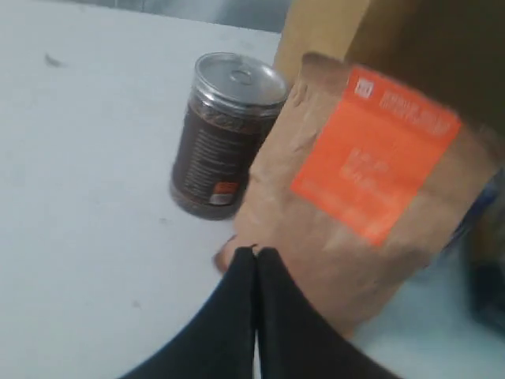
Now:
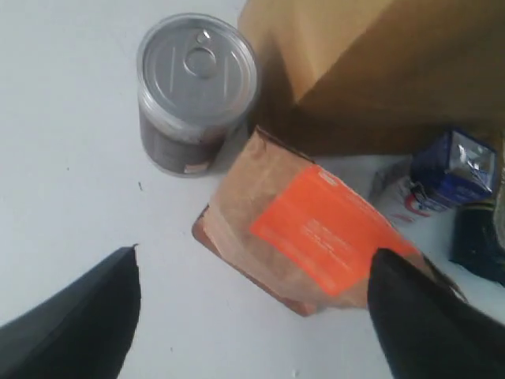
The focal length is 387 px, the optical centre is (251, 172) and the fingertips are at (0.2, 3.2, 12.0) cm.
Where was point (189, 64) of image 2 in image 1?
[234, 76]
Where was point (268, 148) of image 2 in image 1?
[309, 88]
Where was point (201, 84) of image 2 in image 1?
[244, 87]
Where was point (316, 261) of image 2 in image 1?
[360, 206]
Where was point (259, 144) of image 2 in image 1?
[301, 87]
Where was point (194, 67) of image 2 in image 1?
[237, 78]
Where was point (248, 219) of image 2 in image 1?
[291, 173]
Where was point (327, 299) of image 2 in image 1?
[371, 253]
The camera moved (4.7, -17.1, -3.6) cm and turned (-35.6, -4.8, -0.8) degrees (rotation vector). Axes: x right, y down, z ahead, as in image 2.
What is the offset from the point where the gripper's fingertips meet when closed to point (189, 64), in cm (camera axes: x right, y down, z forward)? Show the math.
Same point in image 1: (234, 76)
Lens distortion: small
Corrected for the turn = (234, 76) rotated by (35.6, 4.8, 0.8) degrees = (272, -282)
Disparity in y = -282 − 64 = -346 px
Pixels from centre = -282 − 172 = -454 px
Depth = (focal length × move down − pixels from centre × move ahead) ÷ disparity = (387 × (-17.1) − (-454) × (-3.6)) ÷ (-346) = (-6617.7 − 1634.4) ÷ (-346) = -8252.1 ÷ (-346) = 23.9 cm
Right of the camera = (x − centre x) × depth ÷ focal length = (189 − 251) × 23.9 ÷ 387 = -3.8 cm
Down from the camera = (y − centre y) × depth ÷ focal length = (64 − 172) × 23.9 ÷ 387 = -6.7 cm
From the fingertips = (right, down, depth) − fingertips = (-3.8, -6.7, 23.9) − (0.2, 3.2, 12.0) = (-4.0, -9.9, 11.9) cm
Between the fingers? no
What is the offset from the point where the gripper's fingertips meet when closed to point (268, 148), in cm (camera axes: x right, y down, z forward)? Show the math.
Same point in image 1: (309, 88)
Lens distortion: small
Corrected for the turn = (309, 88) rotated by (35.6, 4.8, 0.8) degrees = (383, -261)
Disparity in y = -261 − 148 = -409 px
Pixels from centre = -261 − 172 = -433 px
Depth = (focal length × move down − pixels from centre × move ahead) ÷ disparity = (387 × (-17.1) − (-433) × (-3.6)) ÷ (-409) = (-6617.7 − 1558.8) ÷ (-409) = -8176.5 ÷ (-409) = 20.0 cm
Right of the camera = (x − centre x) × depth ÷ focal length = (268 − 251) × 20.0 ÷ 387 = 0.9 cm
Down from the camera = (y − centre y) × depth ÷ focal length = (148 − 172) × 20.0 ÷ 387 = -1.2 cm
From the fingertips = (right, down, depth) − fingertips = (0.9, -1.2, 20.0) − (0.2, 3.2, 12.0) = (0.7, -4.4, 8.0) cm
Between the fingers? no
